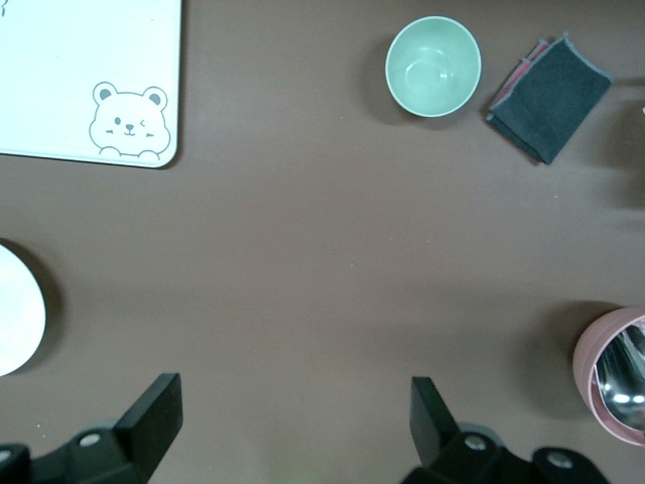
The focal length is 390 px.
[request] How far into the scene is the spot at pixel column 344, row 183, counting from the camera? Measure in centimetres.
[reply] 56.6 cm
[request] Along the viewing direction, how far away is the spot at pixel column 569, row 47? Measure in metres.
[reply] 0.525 m
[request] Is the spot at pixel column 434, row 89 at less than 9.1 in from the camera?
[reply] No
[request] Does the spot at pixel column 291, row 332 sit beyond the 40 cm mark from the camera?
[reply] Yes
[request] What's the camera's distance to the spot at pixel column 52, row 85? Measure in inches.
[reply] 21.4 in
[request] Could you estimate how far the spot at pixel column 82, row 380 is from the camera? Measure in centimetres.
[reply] 61.8 cm
